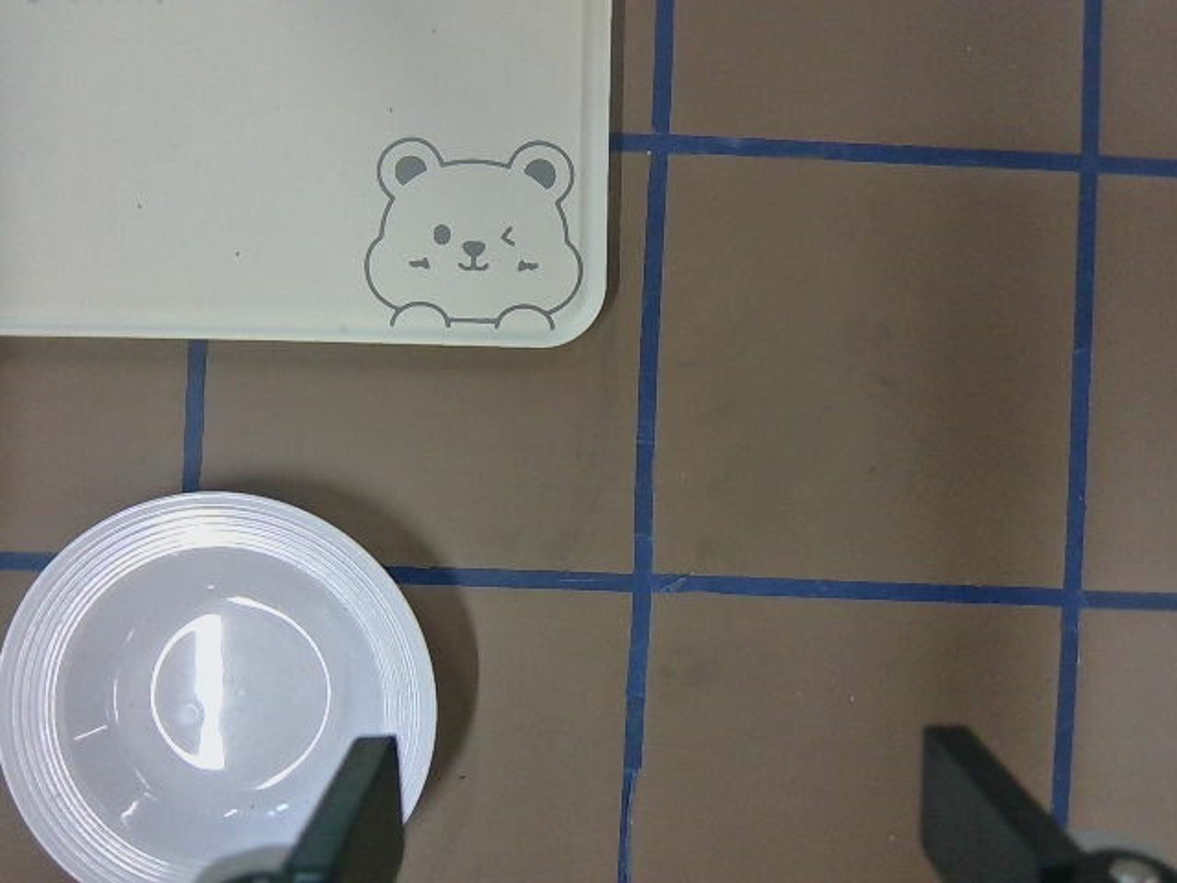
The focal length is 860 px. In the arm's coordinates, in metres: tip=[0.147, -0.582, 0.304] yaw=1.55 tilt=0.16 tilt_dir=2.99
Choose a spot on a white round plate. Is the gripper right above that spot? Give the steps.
White round plate: at (197, 661)
Where the gripper would land: (605, 576)
Offset right in the image ~ -0.220 m
Offset up in the image ~ -0.042 m
Image right, in the arm's axes = (cos(yaw), sin(yaw)) = (cos(1.55), sin(1.55)) = (0.021, 1.000)
Image up, in the arm's axes = (-sin(yaw), cos(yaw)) = (-1.000, 0.021)
Move = offset right * image right + offset up * image up = -0.220 * (0.021, 1.000) + (-0.042) * (-1.000, 0.021) = (0.037, -0.221) m
New position = tip + move = (0.147, -0.582) + (0.037, -0.221) = (0.184, -0.803) m
Distance to move = sqrt(0.037**2 + (-0.221)**2) = 0.224 m
Lined up (within 0.02 m)? 0.224 >= 0.02, so no
